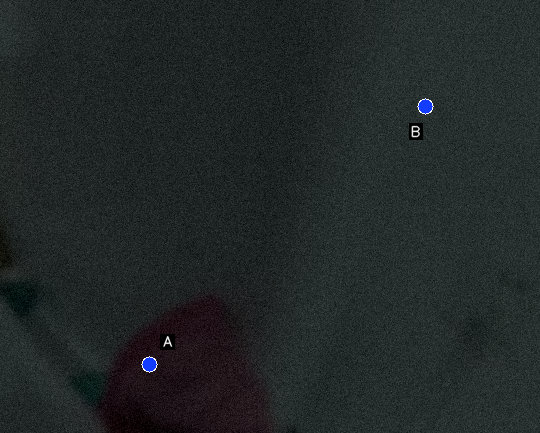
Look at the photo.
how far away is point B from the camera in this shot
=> In camera coordinates, point B has a depth of 0.221 meters.
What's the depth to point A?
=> The depth of point A is 0.085 meters.
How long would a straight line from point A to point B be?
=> distance from point A to point B is roughly 0.262 meters
